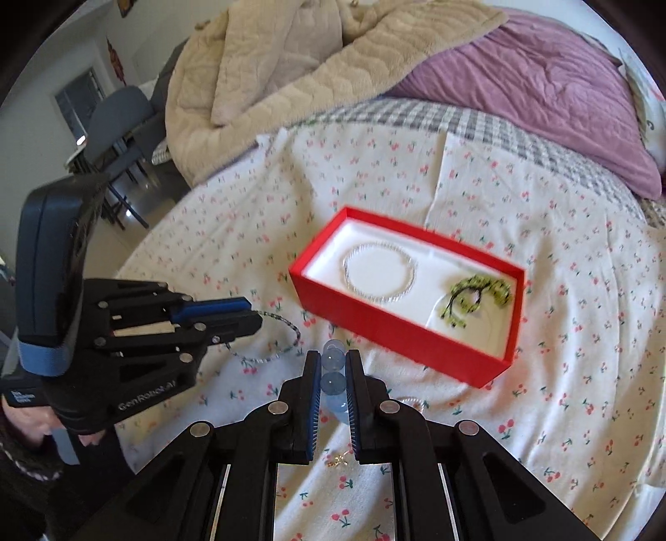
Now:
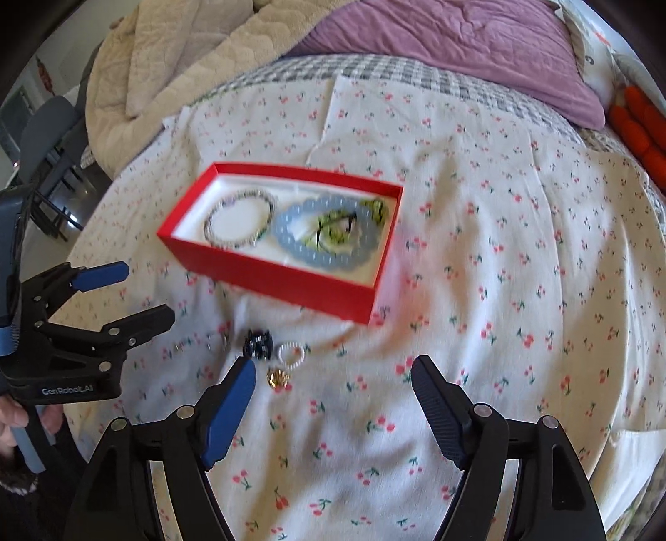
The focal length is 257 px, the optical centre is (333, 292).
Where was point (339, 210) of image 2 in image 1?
[471, 282]
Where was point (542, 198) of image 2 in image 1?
[613, 280]
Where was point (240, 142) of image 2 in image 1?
[352, 182]
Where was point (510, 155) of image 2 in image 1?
[590, 236]
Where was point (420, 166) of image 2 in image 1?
[523, 242]
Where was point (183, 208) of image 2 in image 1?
[316, 248]
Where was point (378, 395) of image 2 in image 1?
hidden
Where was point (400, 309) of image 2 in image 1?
[505, 377]
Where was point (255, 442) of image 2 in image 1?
[364, 485]
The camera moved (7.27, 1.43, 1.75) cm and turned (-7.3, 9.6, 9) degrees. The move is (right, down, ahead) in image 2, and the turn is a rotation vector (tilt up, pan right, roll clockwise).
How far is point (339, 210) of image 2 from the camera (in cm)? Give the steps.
In image 1: (471, 282)
Lens distortion: too large to triangulate
Estimated depth ≈ 18.2 cm
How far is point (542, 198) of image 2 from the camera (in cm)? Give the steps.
In image 1: (613, 280)
Lens distortion: too large to triangulate
Estimated depth ≈ 20.4 cm
